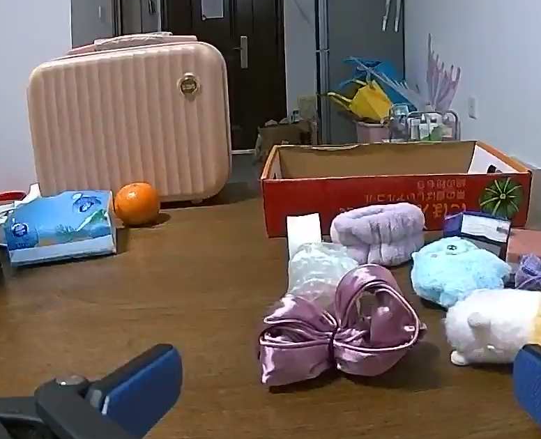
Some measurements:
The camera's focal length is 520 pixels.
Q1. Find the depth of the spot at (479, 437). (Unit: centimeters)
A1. 26.9 cm.

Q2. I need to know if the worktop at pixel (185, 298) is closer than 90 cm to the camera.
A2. Yes.

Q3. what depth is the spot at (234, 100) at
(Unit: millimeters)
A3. 4991 mm.

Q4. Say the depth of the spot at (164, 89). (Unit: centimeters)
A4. 71.0 cm.

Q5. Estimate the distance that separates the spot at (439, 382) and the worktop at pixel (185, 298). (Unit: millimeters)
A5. 248 mm.

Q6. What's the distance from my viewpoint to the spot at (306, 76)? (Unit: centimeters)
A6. 492.7 cm.

